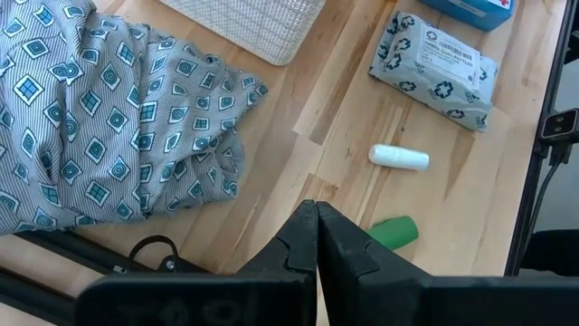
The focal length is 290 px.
[request] Relative to the wipes pack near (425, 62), is the camera's pointing error a leftward one?
[reply] yes
[request] In a 180-degree rotated copy of this photo, is the gripper to the left of the wipes pack?
[reply] no
[request] In a NumPy image array indexed as img[row, col] with row 0 at the top, is the row index of the wipes pack larger than that of the white tube?
[reply] no
